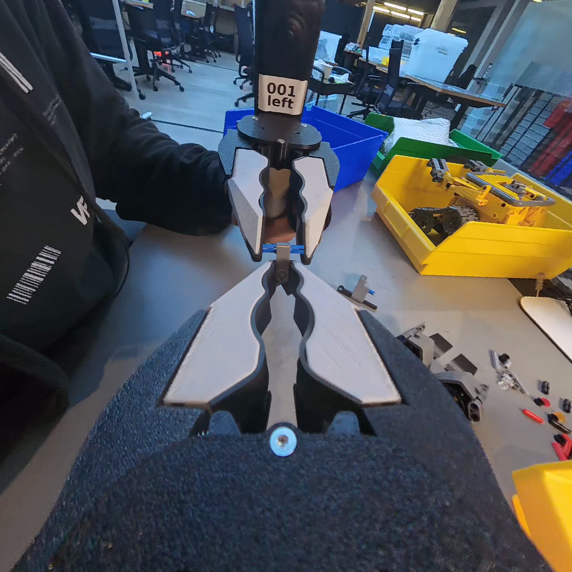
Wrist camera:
In the real scene, the grey table seen at (192, 278) and the point at (61, 426) are separated by 167 millimetres, point to point.
Of the grey table seen at (192, 278) and the blue pin seen at (267, 247), the lower depth value goes to the blue pin.
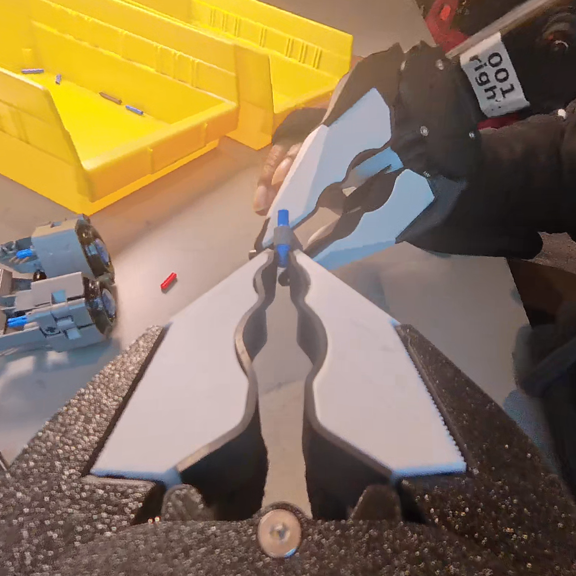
In the real scene, the point at (289, 434) and the partly built grey brick model seen at (44, 296) are separated by 149 millimetres, point to point.
Of the partly built grey brick model seen at (44, 296) and the point at (86, 59), the lower depth value goes to the partly built grey brick model seen at (44, 296).
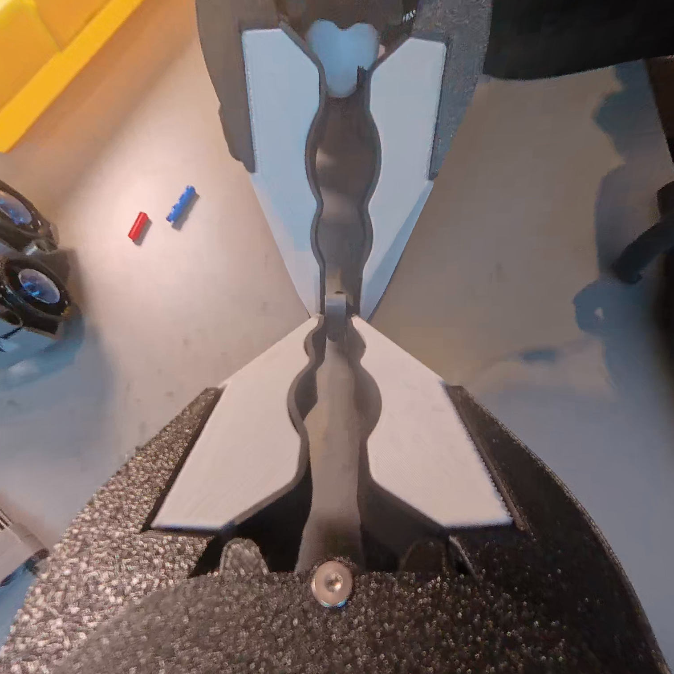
In the real scene, the point at (358, 287) and the table seen at (193, 321) are separated by 82 millimetres, point to point.
Of the table seen at (193, 321) and the point at (358, 287), the lower depth value goes to the point at (358, 287).
